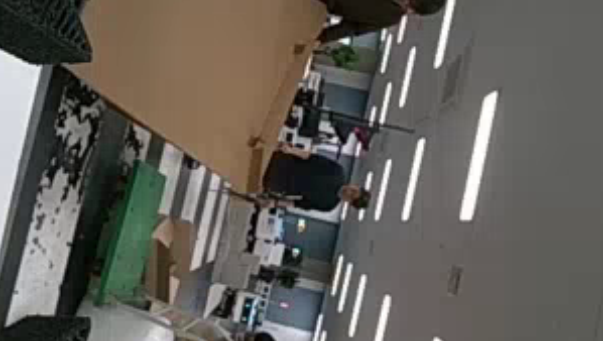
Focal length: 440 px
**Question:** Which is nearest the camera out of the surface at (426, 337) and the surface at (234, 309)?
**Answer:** the surface at (426, 337)

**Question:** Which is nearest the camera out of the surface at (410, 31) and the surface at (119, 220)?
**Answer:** the surface at (119, 220)

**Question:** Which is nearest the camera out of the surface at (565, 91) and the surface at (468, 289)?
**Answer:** the surface at (565, 91)

